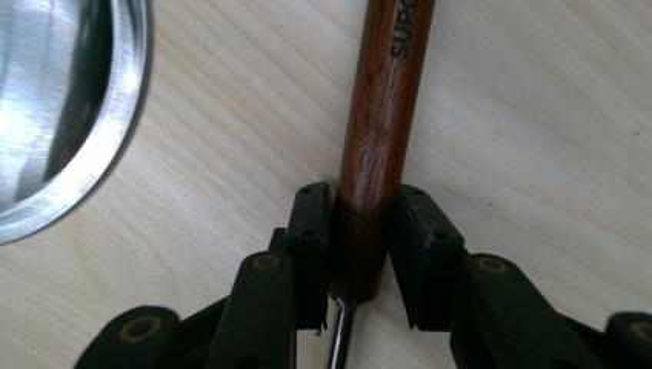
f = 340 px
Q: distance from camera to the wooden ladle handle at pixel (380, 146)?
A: Roughly 78 millimeters.
